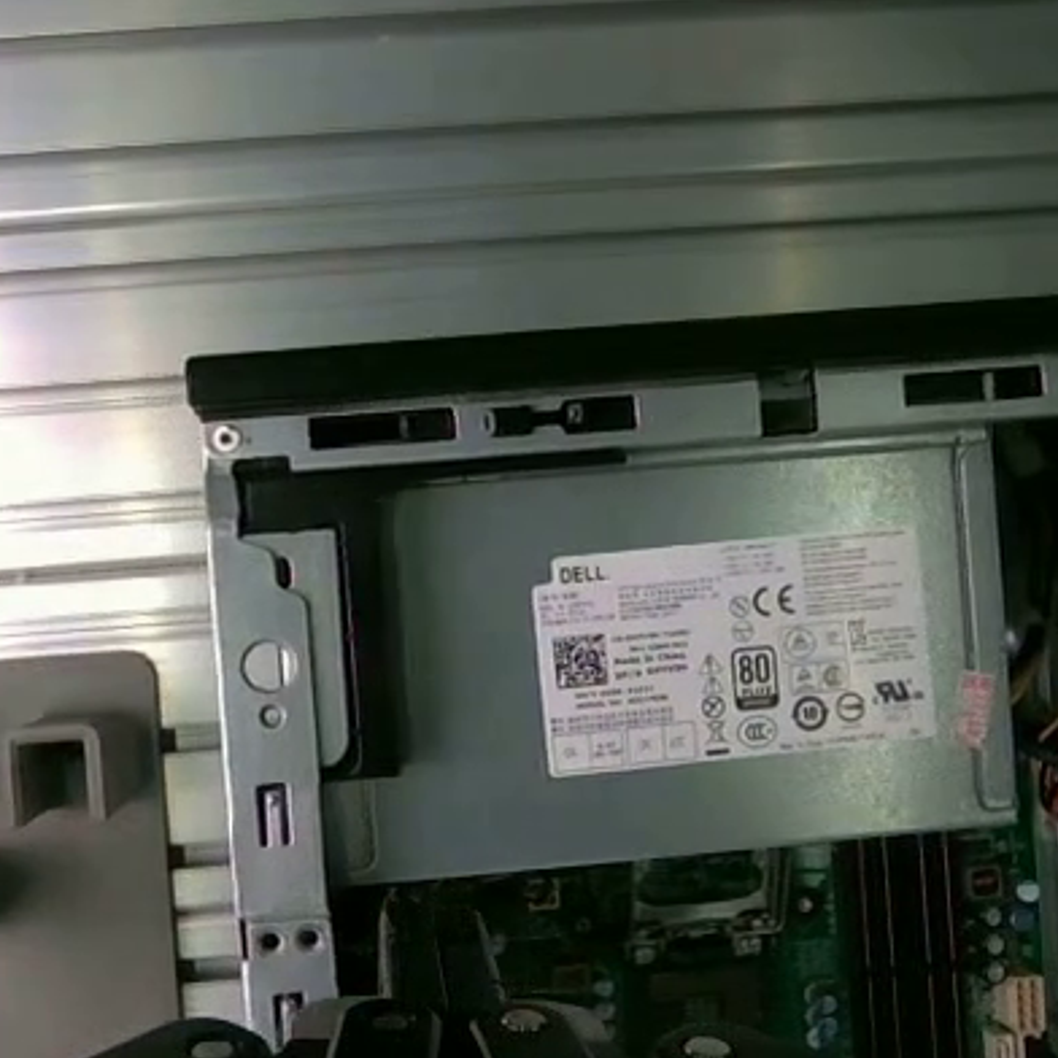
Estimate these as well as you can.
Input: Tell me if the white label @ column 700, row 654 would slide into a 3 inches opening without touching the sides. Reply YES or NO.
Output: YES
